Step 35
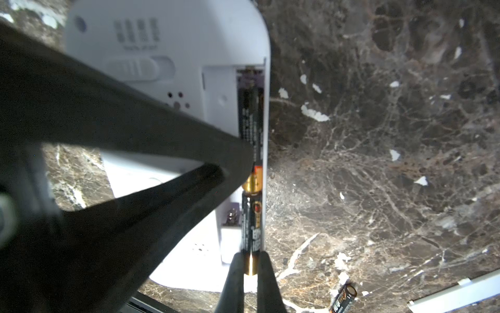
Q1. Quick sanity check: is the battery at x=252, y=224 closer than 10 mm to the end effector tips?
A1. Nope

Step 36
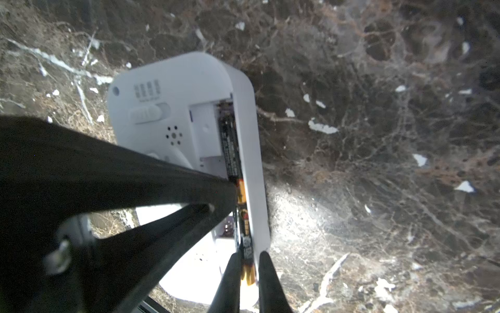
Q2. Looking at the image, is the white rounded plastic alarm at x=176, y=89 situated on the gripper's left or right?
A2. left

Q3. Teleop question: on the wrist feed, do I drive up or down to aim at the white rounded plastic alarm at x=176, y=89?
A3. up

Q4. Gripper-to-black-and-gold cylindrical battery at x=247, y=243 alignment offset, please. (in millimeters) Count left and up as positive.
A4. 1, 4

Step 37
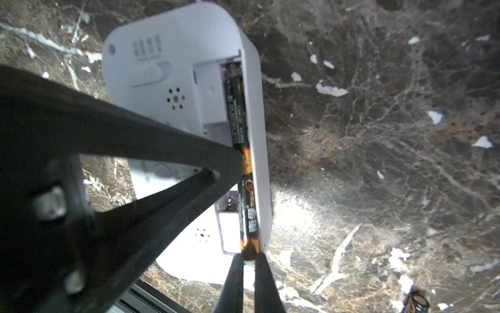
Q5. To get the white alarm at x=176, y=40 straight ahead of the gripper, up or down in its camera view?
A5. up

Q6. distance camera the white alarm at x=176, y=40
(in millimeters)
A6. 76

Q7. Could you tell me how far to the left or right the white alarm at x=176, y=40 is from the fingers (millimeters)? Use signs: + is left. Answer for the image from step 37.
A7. 32

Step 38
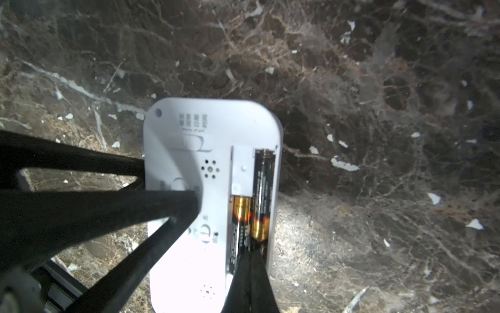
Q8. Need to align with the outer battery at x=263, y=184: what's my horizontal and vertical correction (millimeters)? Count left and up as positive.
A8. -8, 38

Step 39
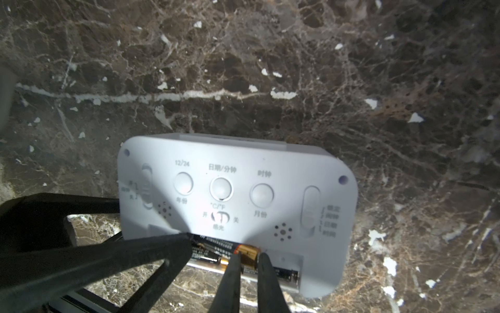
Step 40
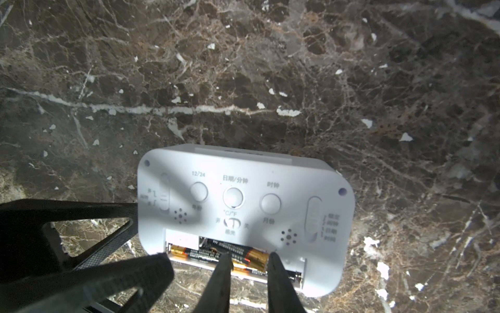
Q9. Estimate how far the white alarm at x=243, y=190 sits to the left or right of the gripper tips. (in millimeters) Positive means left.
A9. 3

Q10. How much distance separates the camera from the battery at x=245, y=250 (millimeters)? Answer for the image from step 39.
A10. 95

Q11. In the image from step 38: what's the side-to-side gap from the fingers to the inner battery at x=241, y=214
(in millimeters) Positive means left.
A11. 4

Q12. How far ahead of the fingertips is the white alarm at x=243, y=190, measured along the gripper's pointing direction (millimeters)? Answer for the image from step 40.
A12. 25

